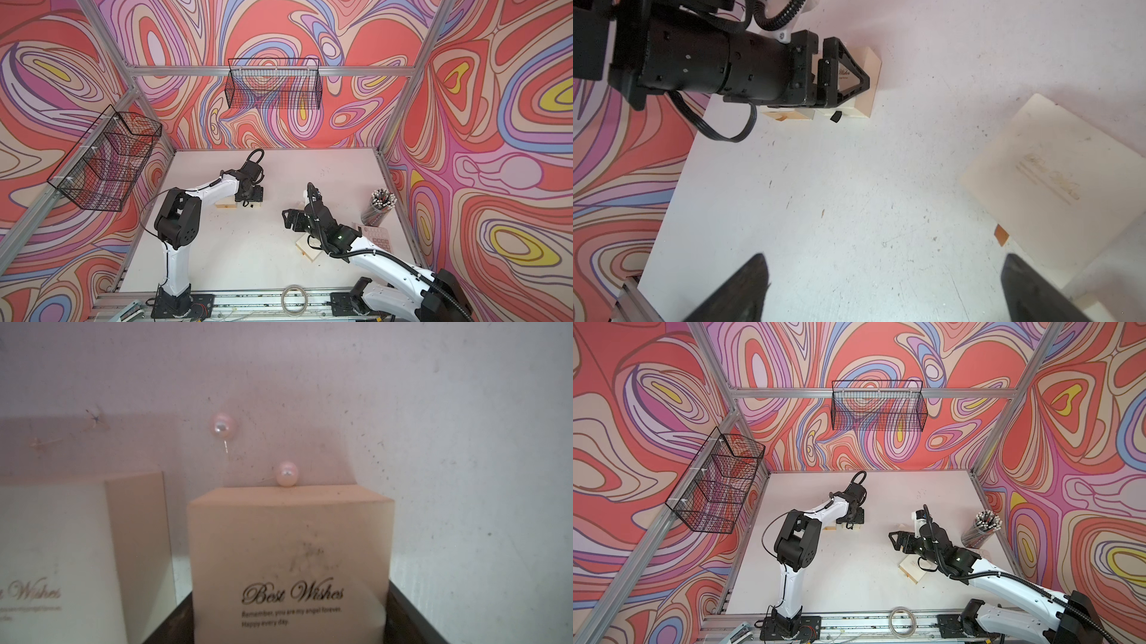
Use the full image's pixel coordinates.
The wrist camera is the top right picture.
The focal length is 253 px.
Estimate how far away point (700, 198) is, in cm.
48.8
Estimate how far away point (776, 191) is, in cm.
38.1
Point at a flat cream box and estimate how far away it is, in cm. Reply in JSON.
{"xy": [1063, 180], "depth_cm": 17.5}
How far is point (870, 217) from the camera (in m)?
0.284
